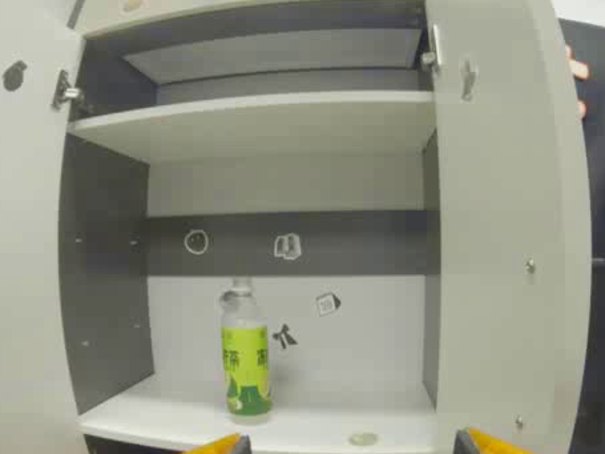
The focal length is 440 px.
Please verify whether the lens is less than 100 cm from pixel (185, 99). yes
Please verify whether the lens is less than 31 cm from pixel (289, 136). no
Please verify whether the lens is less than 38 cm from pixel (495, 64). yes
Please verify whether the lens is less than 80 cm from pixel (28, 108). yes
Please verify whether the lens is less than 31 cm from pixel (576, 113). yes
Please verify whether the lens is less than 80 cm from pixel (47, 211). yes
